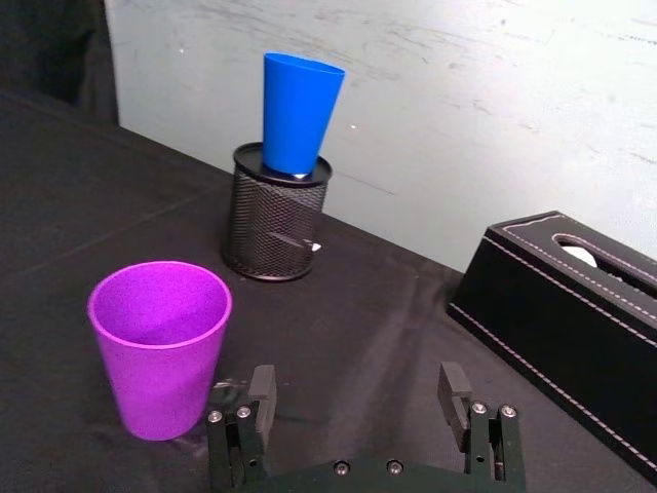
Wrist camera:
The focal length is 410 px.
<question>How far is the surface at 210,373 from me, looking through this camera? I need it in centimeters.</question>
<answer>Approx. 21.0 centimeters</answer>
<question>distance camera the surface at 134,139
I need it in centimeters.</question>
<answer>Approx. 56.6 centimeters</answer>
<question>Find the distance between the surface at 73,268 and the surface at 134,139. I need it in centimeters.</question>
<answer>Approx. 31.0 centimeters</answer>
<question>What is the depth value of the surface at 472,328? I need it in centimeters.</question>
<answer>Approx. 36.2 centimeters</answer>
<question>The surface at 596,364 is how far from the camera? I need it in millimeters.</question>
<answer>Approx. 286 millimeters</answer>
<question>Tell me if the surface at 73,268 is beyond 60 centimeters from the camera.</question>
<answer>No</answer>
